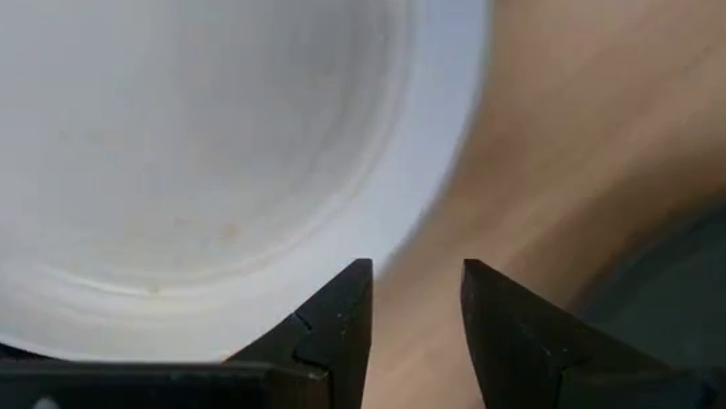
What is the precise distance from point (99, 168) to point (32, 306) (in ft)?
0.167

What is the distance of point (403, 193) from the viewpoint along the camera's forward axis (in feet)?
0.451

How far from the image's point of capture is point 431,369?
16.1 centimetres

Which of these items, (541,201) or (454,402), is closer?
(541,201)

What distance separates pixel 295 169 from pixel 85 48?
0.071 meters

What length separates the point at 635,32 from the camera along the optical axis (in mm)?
121

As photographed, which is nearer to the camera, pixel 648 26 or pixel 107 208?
pixel 648 26

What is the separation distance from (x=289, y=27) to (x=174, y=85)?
0.130 ft

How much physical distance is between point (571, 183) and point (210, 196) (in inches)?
4.60

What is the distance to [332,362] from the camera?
0.058 meters

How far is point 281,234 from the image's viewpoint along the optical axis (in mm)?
146

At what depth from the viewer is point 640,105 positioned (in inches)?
5.00

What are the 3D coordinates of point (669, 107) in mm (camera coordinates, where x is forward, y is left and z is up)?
(127, -93, 29)

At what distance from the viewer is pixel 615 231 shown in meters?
0.140

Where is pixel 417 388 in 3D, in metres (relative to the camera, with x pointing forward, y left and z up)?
(0.164, -0.021, -0.070)

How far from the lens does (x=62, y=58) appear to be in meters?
0.133

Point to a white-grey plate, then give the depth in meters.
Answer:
(153, 133), 0.138 meters

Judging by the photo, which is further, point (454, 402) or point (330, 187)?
point (454, 402)
